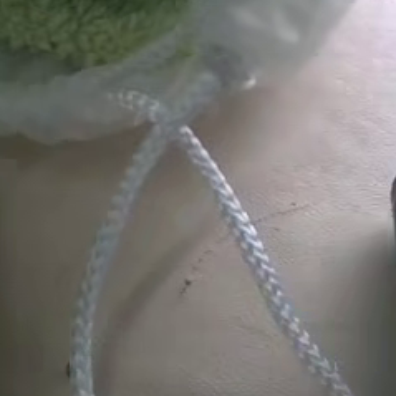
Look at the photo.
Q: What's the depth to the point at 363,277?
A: about 10.7 centimeters
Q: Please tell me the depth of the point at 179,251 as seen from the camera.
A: about 10.6 centimeters
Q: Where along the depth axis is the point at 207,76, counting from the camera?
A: about 7.9 centimeters
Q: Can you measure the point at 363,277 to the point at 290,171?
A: about 2.2 centimeters
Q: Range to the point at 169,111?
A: about 8.3 centimeters
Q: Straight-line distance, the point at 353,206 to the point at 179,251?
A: about 3.2 centimeters
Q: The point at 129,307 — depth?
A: about 9.9 centimeters
